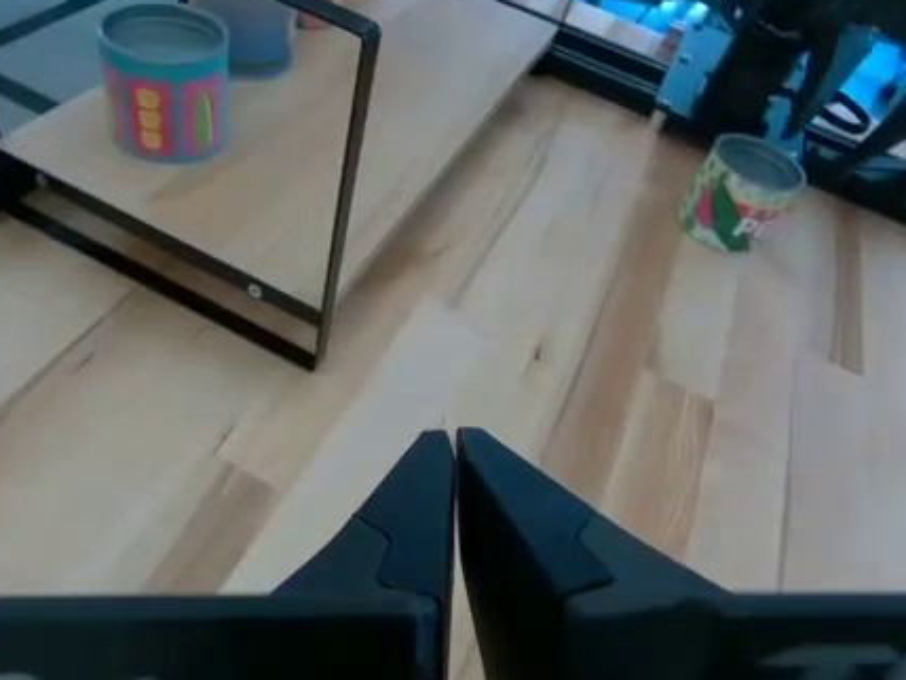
Q1. Compared with the can at 746,189, which side is the wooden plank at 243,205 on in the image, left or right?
A1. left

Q2. Is the can at 746,189 wider than 3.4 cm across? (Y/N)
A2. Y

